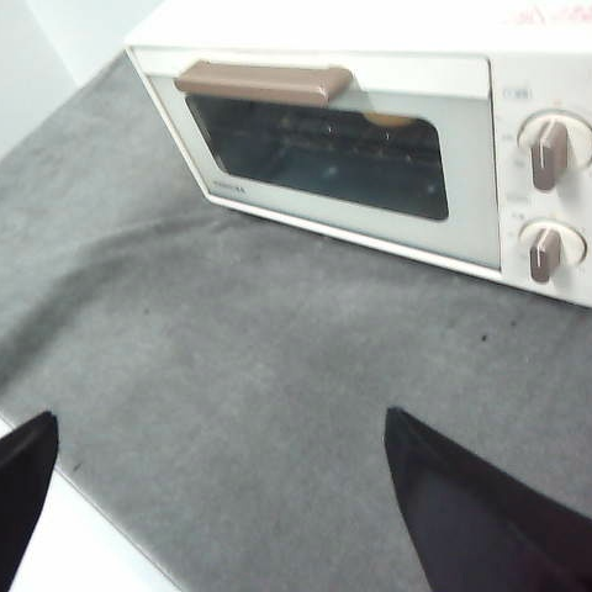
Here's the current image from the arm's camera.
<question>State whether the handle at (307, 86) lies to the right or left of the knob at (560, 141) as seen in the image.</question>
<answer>left</answer>
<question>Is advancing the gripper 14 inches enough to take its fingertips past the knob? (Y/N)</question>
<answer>Y</answer>
